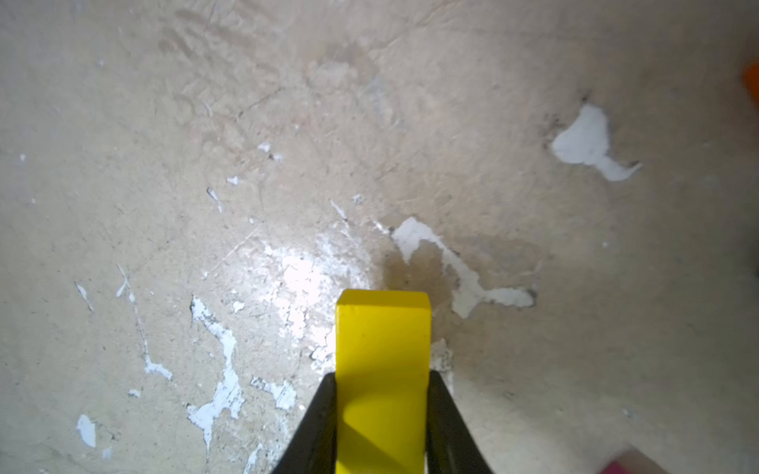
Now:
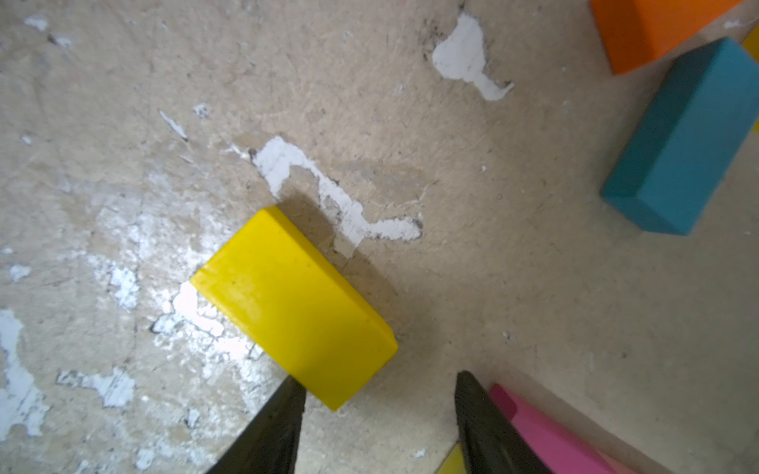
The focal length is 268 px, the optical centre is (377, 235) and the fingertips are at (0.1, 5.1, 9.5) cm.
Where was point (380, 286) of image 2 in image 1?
[491, 346]
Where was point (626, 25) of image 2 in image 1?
out of view
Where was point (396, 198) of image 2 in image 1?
[511, 269]
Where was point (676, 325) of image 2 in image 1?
out of view
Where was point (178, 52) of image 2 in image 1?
[345, 159]
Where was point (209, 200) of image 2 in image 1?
[358, 265]
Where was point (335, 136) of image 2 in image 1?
[459, 216]
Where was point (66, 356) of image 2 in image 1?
[257, 367]
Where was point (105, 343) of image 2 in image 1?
[281, 362]
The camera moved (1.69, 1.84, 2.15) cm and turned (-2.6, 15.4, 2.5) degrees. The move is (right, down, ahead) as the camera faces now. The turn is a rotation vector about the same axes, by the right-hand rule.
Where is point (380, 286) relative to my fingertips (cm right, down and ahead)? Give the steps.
Same point in image 1: (491, 346)
Lens distortion: small
Without the rotation = (491, 346) rotated by (2.6, -15.4, -2.5) degrees = (416, 321)
Disparity in x = 416 - 380 = 36 px
Pixels from centre = 416 - 377 = 39 px
Depth = (focal length · move right - pixels from centre · move ahead) / disparity = (268 · 1.69 - 39 · 2.15) / 36 = (452.92 - 83.85) / 36 = 369.07 / 36 = 10.3 cm
Right of the camera = (x - centre x) · depth / focal length = (380 - 377) · 10.3 / 268 = 0.1 cm
Down from the camera = (y - centre y) · depth / focal length = (286 - 235) · 10.3 / 268 = 2.0 cm
From the fingertips = (right, down, depth) - fingertips = (0.1, 2.0, 10.3) - (0.1, 5.1, 9.5) = (0.0, -3.1, 0.8) cm
Between the fingers? no
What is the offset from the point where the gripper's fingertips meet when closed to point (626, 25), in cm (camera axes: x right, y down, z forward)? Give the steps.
Same point in image 1: out of view, so can't triangulate
Depth ≈ 9.1 cm
Right of the camera ≈ 8.5 cm
Down from the camera ≈ -6.7 cm
From the fingertips = (right, down, depth) - fingertips = (8.5, -6.7, 9.1) - (0.1, 5.1, 9.5) = (8.4, -11.8, -0.4) cm
Between the fingers? no
